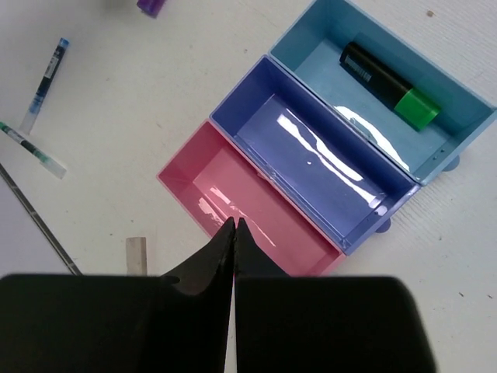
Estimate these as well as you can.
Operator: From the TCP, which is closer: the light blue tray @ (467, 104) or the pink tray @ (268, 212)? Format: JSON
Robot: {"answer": "pink tray"}
